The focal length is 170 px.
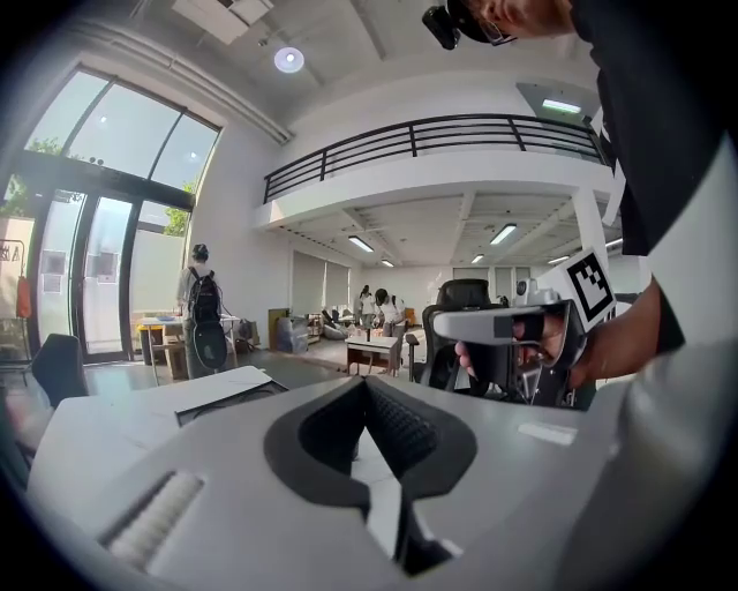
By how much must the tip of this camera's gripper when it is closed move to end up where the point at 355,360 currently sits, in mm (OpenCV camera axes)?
(-119, 908, 2251)

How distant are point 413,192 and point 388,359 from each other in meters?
2.282

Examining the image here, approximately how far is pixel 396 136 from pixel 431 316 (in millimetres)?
2900

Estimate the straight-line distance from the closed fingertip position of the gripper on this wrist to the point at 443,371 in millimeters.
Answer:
1133

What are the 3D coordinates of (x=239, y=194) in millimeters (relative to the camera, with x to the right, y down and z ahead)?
(-2539, -2016, 2823)

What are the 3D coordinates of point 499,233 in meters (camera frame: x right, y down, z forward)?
(2.877, -1.252, 3.013)

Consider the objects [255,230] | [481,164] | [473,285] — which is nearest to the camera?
[473,285]

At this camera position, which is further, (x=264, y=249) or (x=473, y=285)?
(x=264, y=249)

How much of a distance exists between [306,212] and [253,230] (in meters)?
1.500

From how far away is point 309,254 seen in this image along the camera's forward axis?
4.994m

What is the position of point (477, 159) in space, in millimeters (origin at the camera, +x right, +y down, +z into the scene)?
(1420, -1654, 1609)

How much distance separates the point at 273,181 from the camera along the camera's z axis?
10.586 feet

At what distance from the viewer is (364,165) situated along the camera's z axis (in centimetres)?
244.4

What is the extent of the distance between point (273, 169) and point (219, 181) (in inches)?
58.21

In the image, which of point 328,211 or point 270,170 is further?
point 270,170

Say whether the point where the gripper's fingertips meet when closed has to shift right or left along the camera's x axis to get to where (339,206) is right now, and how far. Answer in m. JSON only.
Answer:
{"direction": "left", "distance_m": 0.379}

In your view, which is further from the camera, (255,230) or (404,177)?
(255,230)

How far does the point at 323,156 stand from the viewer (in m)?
2.690

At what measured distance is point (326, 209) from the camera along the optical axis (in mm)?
2616

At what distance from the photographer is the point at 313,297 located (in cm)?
536.3

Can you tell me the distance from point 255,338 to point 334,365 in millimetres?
1839

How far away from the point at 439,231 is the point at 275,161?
4.447m

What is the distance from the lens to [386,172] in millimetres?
2070

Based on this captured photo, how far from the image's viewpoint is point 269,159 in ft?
10.821

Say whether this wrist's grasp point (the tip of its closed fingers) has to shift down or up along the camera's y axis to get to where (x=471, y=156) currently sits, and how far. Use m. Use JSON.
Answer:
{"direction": "up", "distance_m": 1.766}

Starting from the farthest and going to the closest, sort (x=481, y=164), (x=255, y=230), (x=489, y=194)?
(x=255, y=230), (x=489, y=194), (x=481, y=164)

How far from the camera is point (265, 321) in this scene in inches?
143.17
